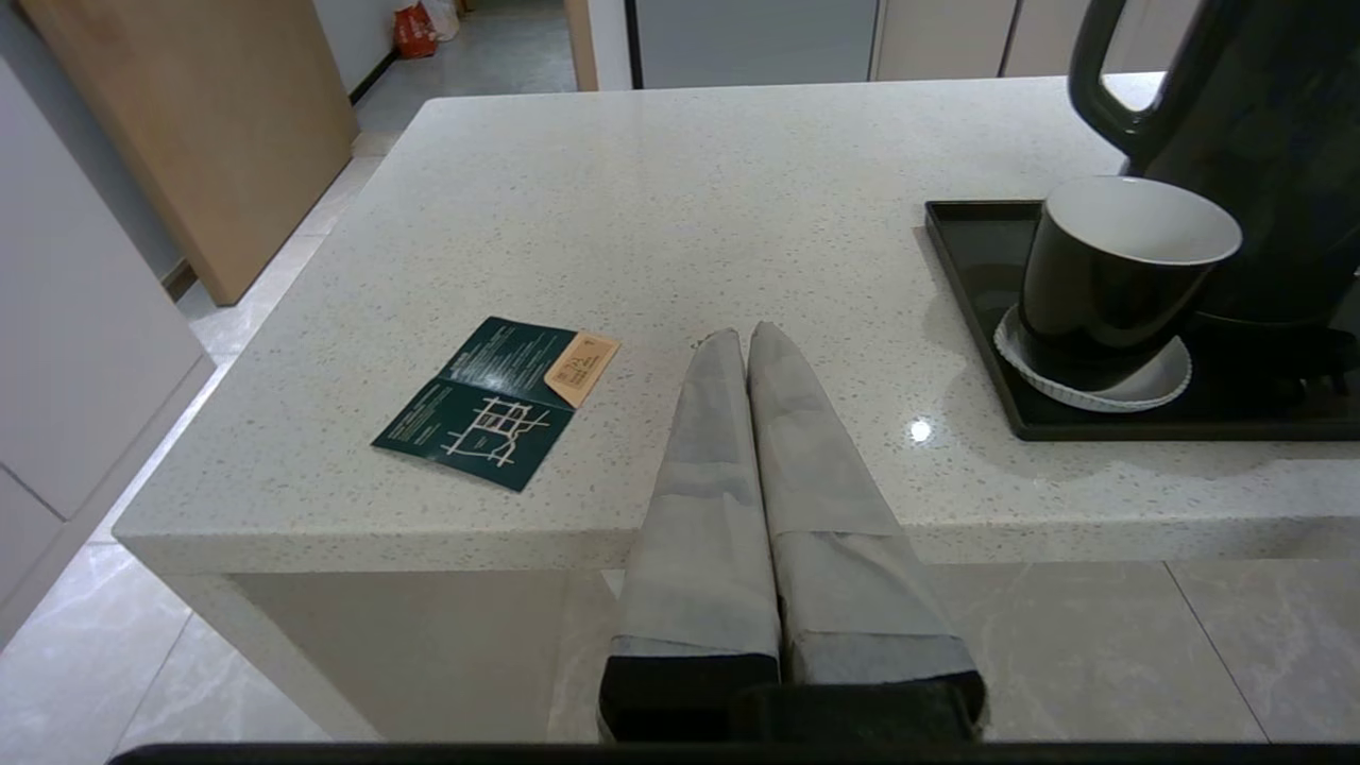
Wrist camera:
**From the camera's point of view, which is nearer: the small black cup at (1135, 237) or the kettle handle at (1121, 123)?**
The small black cup is closer to the camera.

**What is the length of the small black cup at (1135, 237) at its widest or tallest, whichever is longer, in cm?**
It measures roughly 11.8 cm.

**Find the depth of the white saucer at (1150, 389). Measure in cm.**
I'd estimate 38.6 cm.

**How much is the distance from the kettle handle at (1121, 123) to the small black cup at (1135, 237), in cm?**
They're about 10.7 cm apart.

